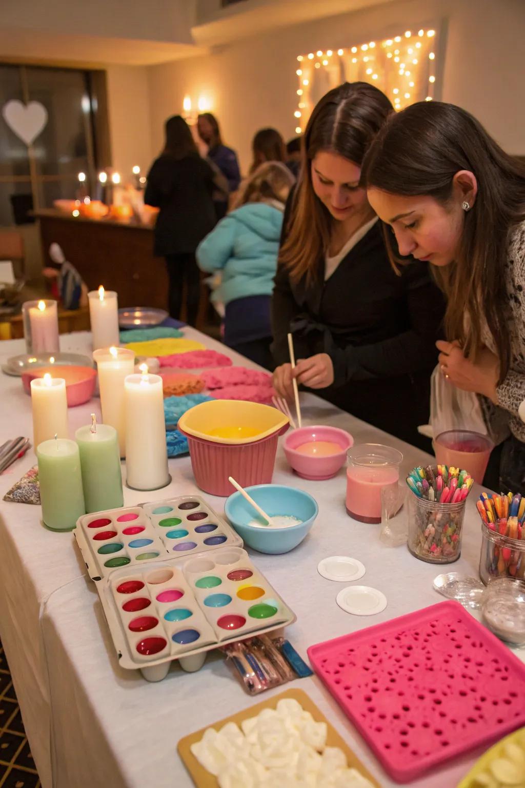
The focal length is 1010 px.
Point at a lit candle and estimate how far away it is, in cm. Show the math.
Pixel: (145, 433)
Edge pixels: (145, 365), (148, 489)
Size in the image = sqrt((148 - 145)^2 + (489 - 365)^2) = 124 px
True size: about 17.8 cm
Distance from the camera = focal length * true size / size in the image = 1010 * 17.8 / 124 = 145.0 cm
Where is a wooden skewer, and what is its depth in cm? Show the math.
Pixel: (294, 380)
Edge pixels: (289, 334), (300, 426)
Size in the image = sqrt((300 - 289)^2 + (426 - 334)^2) = 93 px
True size: about 15.7 cm
Distance from the camera = focal length * true size / size in the image = 1010 * 15.7 / 93 = 170.5 cm
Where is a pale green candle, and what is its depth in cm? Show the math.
Pixel: (100, 466)
Edge pixels: (93, 413), (104, 508)
Size in the image = sqrt((104 - 93)^2 + (508 - 413)^2) = 96 px
True size: about 13.1 cm
Distance from the camera = focal length * true size / size in the image = 1010 * 13.1 / 96 = 137.8 cm
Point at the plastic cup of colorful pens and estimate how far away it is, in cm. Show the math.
Pixel: (437, 512)
Edge pixels: (433, 563), (440, 465)
Size in the image = sqrt((440 - 433)^2 + (563 - 465)^2) = 98 px
True size: about 12.4 cm
Distance from the camera = focal length * true size / size in the image = 1010 * 12.4 / 98 = 127.8 cm
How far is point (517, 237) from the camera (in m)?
1.330
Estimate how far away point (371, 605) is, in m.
1.212
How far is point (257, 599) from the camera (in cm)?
116.4
